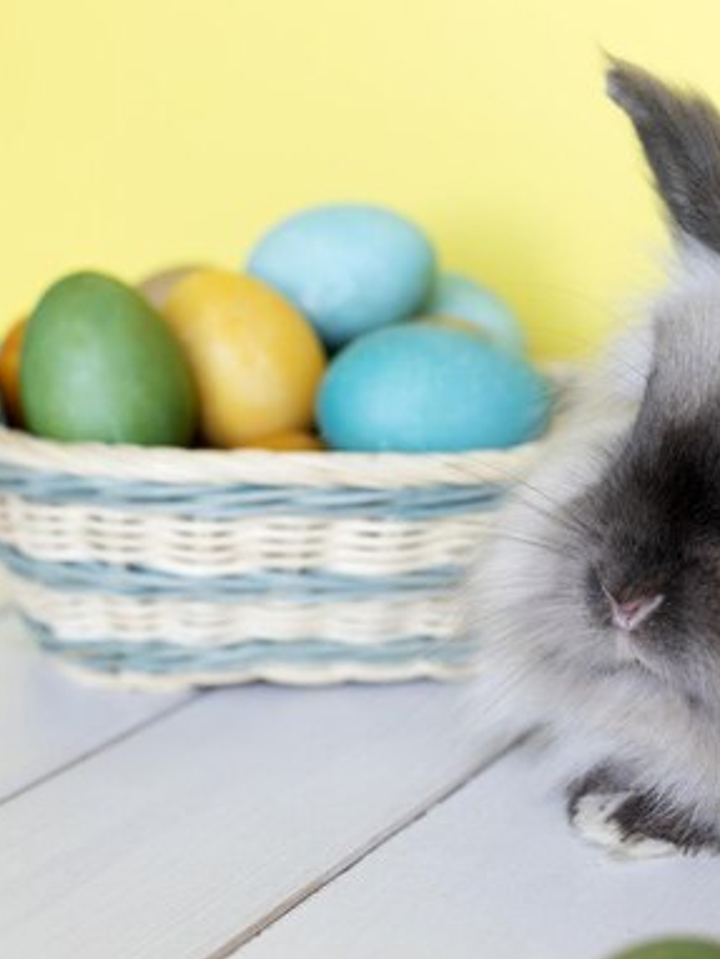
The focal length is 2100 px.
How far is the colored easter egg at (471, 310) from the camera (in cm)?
57.9
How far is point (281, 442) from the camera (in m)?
0.521
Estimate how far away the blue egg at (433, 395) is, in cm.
51.0
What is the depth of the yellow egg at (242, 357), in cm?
52.4
